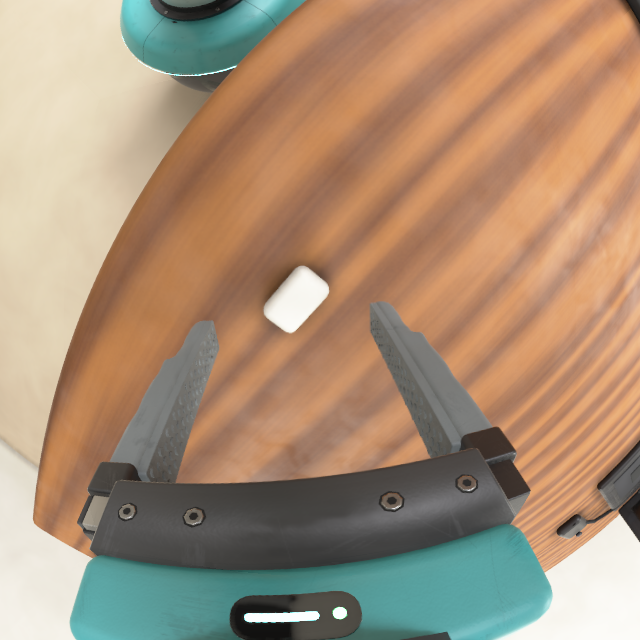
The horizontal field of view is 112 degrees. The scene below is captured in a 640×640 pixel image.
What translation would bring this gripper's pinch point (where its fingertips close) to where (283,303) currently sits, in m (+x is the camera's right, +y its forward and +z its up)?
(-0.007, 0.017, 0.012)

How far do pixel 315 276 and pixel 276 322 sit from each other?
0.116ft

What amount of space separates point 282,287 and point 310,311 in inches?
0.84

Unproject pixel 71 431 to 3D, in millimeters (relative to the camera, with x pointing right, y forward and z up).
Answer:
(-232, 231, -104)

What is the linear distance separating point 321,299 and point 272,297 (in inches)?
1.12

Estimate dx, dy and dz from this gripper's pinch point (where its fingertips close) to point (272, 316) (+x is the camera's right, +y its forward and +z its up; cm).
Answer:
(-1.3, 2.0, 0.5)

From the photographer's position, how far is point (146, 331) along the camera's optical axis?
0.20 m

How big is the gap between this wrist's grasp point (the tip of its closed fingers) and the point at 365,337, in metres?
0.07

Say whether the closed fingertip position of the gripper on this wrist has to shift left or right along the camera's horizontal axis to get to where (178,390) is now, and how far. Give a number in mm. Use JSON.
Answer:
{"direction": "left", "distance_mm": 36}

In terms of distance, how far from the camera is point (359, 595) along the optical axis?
0.04 meters

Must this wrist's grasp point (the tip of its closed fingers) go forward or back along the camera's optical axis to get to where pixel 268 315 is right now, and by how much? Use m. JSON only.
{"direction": "forward", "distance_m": 0.020}

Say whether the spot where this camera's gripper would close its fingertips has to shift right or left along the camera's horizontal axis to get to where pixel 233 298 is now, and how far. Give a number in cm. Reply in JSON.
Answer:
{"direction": "left", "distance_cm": 3.9}

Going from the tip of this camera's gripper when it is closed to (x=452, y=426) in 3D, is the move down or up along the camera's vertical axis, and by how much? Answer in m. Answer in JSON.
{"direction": "down", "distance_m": 0.026}

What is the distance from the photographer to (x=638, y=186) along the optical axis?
179 millimetres

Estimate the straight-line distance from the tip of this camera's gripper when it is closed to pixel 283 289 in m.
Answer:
0.03

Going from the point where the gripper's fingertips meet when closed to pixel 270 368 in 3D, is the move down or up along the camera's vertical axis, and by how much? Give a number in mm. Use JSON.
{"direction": "down", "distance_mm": 30}

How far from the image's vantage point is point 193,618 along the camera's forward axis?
0.03 m

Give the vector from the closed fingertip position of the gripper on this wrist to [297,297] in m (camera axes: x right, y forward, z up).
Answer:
(0.001, 0.016, 0.016)

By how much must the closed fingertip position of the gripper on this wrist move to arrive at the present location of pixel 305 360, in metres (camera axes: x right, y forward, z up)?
(0.004, 0.050, -0.024)

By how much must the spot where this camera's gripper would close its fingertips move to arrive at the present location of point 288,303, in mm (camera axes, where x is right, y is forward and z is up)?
(-4, 17, 12)
